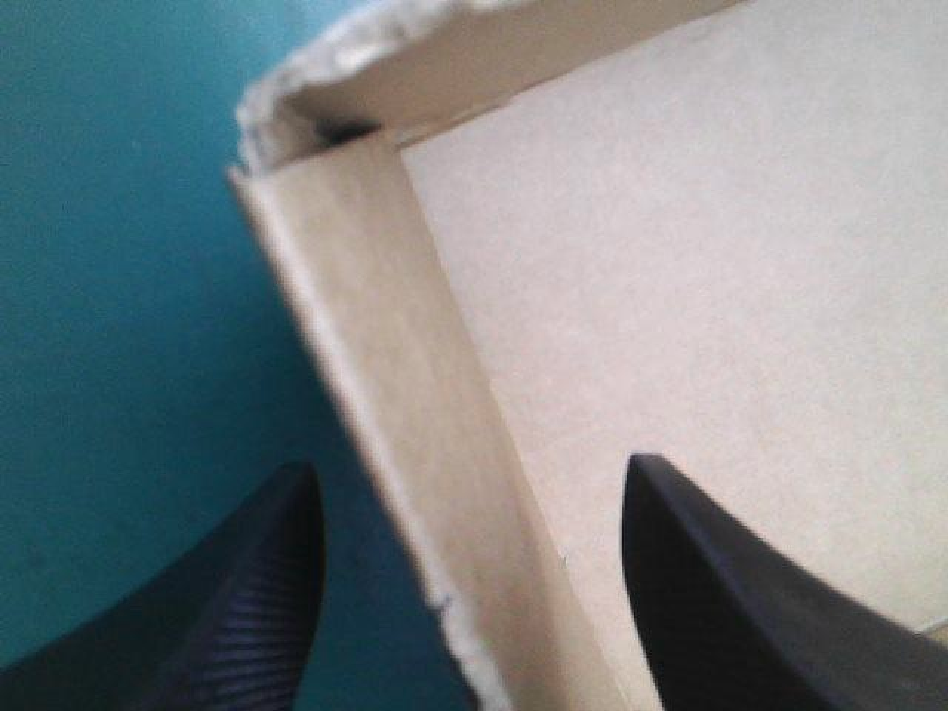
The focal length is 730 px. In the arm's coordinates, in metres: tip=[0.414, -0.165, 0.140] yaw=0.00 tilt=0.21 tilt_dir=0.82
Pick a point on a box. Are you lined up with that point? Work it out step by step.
Box: pixel (571, 236)
Where the gripper would land: (439, 402)
Offset right in the image ≈ 0.032 m
Offset up in the image ≈ 0.039 m
Image right, in the arm's axes = (cos(yaw), sin(yaw)) = (cos(0.00), sin(0.00)) = (1.000, 0.000)
Image up, in the arm's axes = (-sin(yaw), cos(yaw)) = (0.000, 1.000)
Move = offset right * image right + offset up * image up = 0.032 * (1.000, 0.000) + 0.039 * (0.000, 1.000) = (0.032, 0.039) m
New position = tip + move = (0.414, -0.165) + (0.032, 0.039) = (0.446, -0.126) m
Length of the move = sqrt(0.032^2 + 0.039^2) = 0.050 m
Lined up (within 0.02 m)? 0.050 >= 0.02, so no
